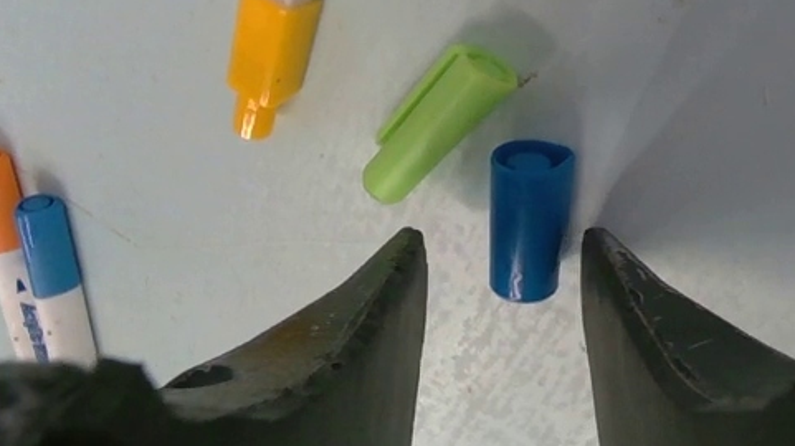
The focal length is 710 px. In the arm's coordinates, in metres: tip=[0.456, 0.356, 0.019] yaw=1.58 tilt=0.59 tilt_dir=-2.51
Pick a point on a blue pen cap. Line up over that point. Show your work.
Blue pen cap: pixel (531, 164)
Where the gripper would land: (501, 241)
Offset right in the picture ≈ 0.007 m
Offset up in the picture ≈ 0.019 m
Picture right, in the arm's axes = (cos(yaw), sin(yaw)) = (cos(1.58), sin(1.58)) = (-0.009, 1.000)
Picture up, in the arm's axes = (-sin(yaw), cos(yaw)) = (-1.000, -0.009)
Move = offset right * picture right + offset up * picture up = 0.007 * (-0.009, 1.000) + 0.019 * (-1.000, -0.009) = (-0.019, 0.007) m
New position = tip + move = (0.456, 0.356) + (-0.019, 0.007) = (0.437, 0.363) m
Distance to move = sqrt((-0.019)^2 + 0.007^2) = 0.02025 m
Lined up to begin with (within 0.02 m)? 0.02025 >= 0.02, so no
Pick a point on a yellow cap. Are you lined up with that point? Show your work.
Yellow cap: pixel (273, 40)
Where the gripper would land: (501, 241)
Offset right in the picture ≈ -0.047 m
Offset up in the picture ≈ 0.040 m
Picture right, in the arm's axes = (cos(yaw), sin(yaw)) = (cos(1.58), sin(1.58)) = (-0.009, 1.000)
Picture up, in the arm's axes = (-sin(yaw), cos(yaw)) = (-1.000, -0.009)
Move = offset right * picture right + offset up * picture up = -0.047 * (-0.009, 1.000) + 0.040 * (-1.000, -0.009) = (-0.040, -0.047) m
New position = tip + move = (0.456, 0.356) + (-0.040, -0.047) = (0.416, 0.309) m
Distance to move = sqrt((-0.040)^2 + (-0.047)^2) = 0.062 m
Lined up (within 0.02 m)? 0.062 >= 0.02, so no
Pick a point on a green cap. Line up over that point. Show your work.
Green cap: pixel (466, 81)
Where the gripper would land: (501, 241)
Offset right in the picture ≈ -0.006 m
Offset up in the picture ≈ 0.035 m
Picture right, in the arm's axes = (cos(yaw), sin(yaw)) = (cos(1.58), sin(1.58)) = (-0.009, 1.000)
Picture up, in the arm's axes = (-sin(yaw), cos(yaw)) = (-1.000, -0.009)
Move = offset right * picture right + offset up * picture up = -0.006 * (-0.009, 1.000) + 0.035 * (-1.000, -0.009) = (-0.035, -0.006) m
New position = tip + move = (0.456, 0.356) + (-0.035, -0.006) = (0.421, 0.350) m
Distance to move = sqrt((-0.035)^2 + (-0.006)^2) = 0.036 m
Lined up to begin with (within 0.02 m)? 0.036 >= 0.02, so no
